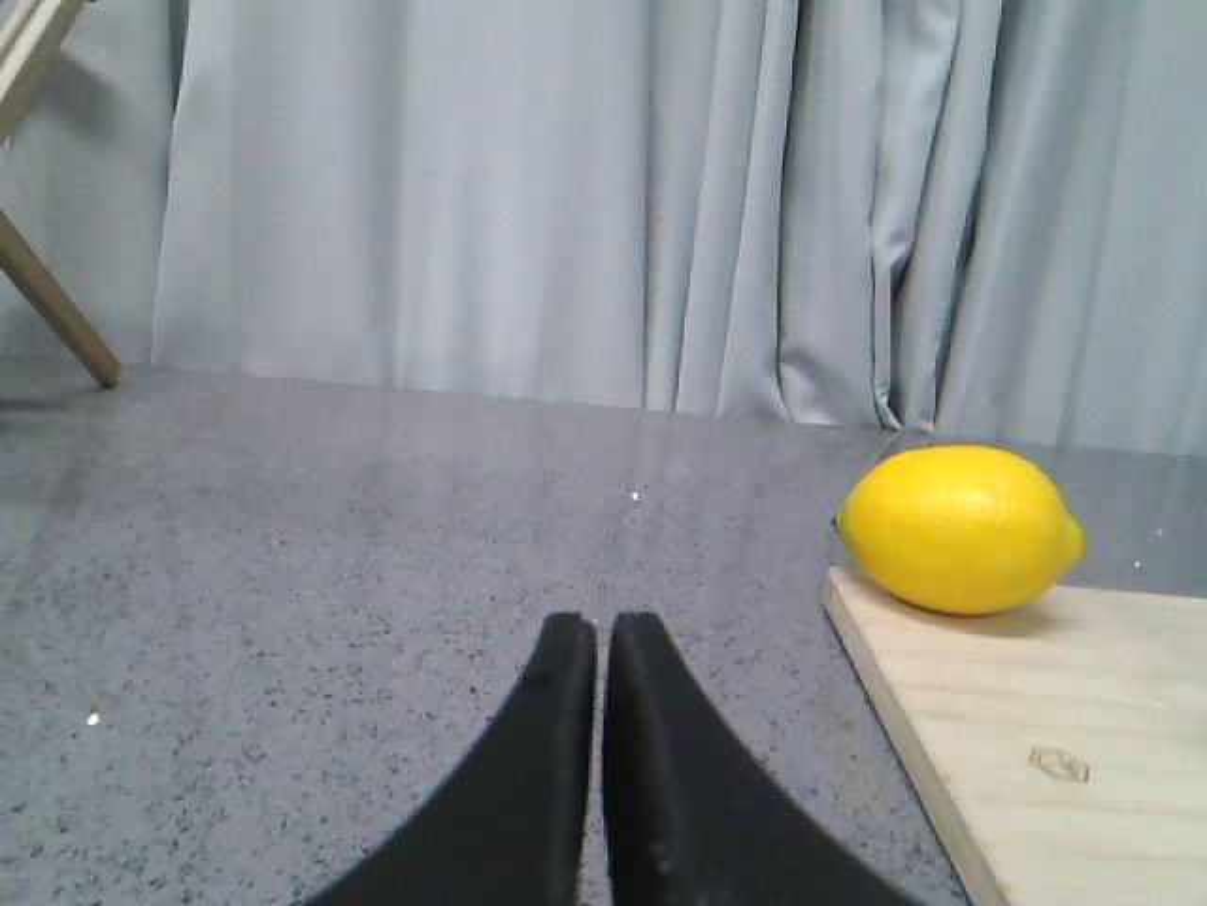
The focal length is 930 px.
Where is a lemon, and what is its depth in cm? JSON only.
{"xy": [962, 529], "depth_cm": 34.5}
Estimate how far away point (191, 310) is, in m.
0.685
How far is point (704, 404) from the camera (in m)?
0.724
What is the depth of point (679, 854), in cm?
6.7
